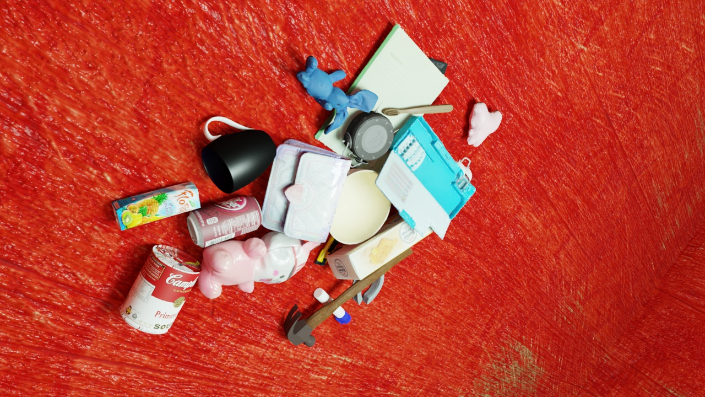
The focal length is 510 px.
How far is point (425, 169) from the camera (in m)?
1.00
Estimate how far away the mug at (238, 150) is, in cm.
81.0
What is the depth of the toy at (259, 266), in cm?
90.9
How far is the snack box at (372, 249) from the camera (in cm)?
105.0
